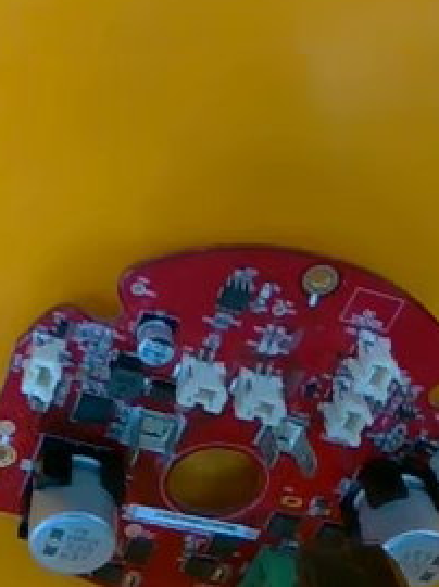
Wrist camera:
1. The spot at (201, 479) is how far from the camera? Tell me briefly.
The depth is 17.7 centimeters.
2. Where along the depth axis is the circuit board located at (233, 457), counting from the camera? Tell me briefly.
That's 17.5 centimeters.
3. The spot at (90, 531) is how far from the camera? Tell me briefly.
About 15.6 centimeters from the camera.
